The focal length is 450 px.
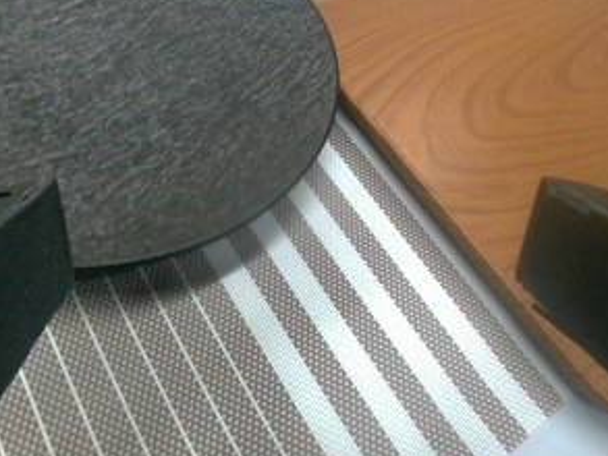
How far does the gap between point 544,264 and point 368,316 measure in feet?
0.316

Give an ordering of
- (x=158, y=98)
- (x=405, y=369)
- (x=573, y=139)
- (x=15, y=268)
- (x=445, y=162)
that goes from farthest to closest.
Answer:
1. (x=573, y=139)
2. (x=445, y=162)
3. (x=158, y=98)
4. (x=405, y=369)
5. (x=15, y=268)

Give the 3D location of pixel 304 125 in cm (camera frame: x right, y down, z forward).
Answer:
(0.0, -4.3, 19.1)

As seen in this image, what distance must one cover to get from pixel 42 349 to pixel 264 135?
0.116 metres

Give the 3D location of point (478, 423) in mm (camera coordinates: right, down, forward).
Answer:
(63, 71, 167)

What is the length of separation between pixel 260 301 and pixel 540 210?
0.108 meters

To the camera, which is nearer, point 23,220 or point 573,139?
point 23,220

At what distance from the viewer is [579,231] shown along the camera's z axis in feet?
0.265

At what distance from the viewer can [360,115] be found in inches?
8.53

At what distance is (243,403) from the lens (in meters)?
0.152

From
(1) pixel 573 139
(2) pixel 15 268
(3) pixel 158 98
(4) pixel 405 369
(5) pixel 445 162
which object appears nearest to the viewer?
(2) pixel 15 268

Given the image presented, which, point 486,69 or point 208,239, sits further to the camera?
point 486,69

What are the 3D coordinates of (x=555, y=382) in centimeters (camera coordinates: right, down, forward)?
(9.6, 6.0, 18.1)

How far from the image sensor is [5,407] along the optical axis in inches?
5.35

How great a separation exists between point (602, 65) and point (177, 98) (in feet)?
0.796

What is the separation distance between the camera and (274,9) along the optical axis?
225 millimetres

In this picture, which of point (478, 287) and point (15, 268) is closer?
point (15, 268)

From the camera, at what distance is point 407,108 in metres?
0.230

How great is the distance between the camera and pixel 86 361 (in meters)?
0.147

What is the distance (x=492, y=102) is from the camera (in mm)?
243

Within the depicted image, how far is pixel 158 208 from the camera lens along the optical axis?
0.160 m

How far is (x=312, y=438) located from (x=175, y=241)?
3.21 inches

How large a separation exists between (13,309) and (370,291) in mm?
137
